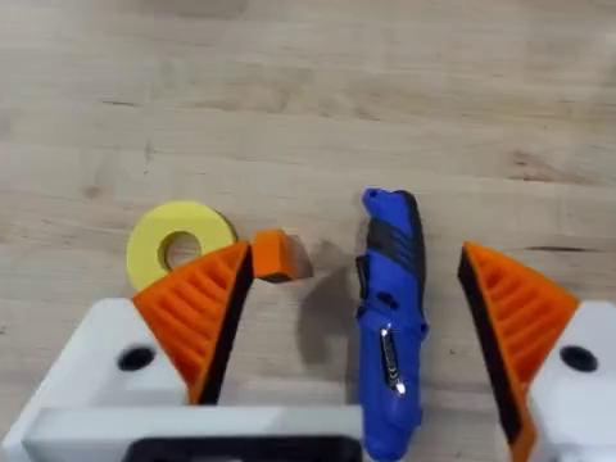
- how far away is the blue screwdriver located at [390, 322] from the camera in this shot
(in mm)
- I'd say 347 mm.
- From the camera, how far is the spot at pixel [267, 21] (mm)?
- The depth is 442 mm.
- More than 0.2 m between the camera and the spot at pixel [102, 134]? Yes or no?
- yes
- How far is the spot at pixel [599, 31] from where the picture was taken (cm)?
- Somewhere near 41.3 cm.
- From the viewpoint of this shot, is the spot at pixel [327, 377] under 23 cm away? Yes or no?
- no
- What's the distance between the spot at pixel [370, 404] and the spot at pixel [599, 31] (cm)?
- Estimated: 39.1 cm.
